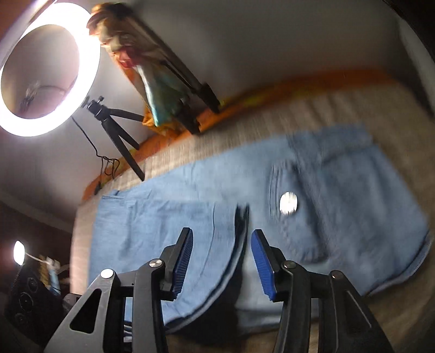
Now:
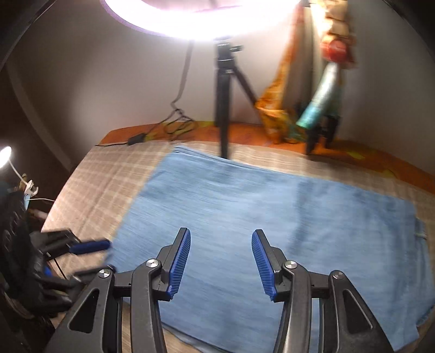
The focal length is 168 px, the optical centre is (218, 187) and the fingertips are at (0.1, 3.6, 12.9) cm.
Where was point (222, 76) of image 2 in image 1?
[104, 124]
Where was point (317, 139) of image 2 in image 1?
[198, 115]
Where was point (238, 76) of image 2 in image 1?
[116, 114]
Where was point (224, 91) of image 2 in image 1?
[111, 133]
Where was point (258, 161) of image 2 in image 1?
[161, 164]
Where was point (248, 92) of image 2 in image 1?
[134, 117]
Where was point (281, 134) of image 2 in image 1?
[172, 130]
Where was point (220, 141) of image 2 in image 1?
[131, 166]
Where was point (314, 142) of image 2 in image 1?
[192, 121]
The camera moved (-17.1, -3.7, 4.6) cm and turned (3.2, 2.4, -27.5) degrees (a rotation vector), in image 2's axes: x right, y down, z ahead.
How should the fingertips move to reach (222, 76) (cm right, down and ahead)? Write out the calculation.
Same point in image 1: (104, 124)
Lens distortion: too large to triangulate
Depth ~ 22.1 cm
Right of the camera ~ 0.6 cm
Down from the camera ~ -17.5 cm
From the fingertips = (right, down, depth) - fingertips = (0.6, -17.5, 22.1) - (0.1, 3.6, 12.9) = (0.5, -21.1, 9.2) cm
Between the fingers? no
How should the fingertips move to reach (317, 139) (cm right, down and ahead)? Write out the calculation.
Same point in image 1: (198, 115)
Lens distortion: too large to triangulate
Depth ~ 24.5 cm
Right of the camera ~ 17.2 cm
Down from the camera ~ -8.3 cm
From the fingertips = (right, down, depth) - fingertips = (17.2, -8.3, 24.5) - (0.1, 3.6, 12.9) = (17.1, -11.9, 11.6) cm
Between the fingers? no
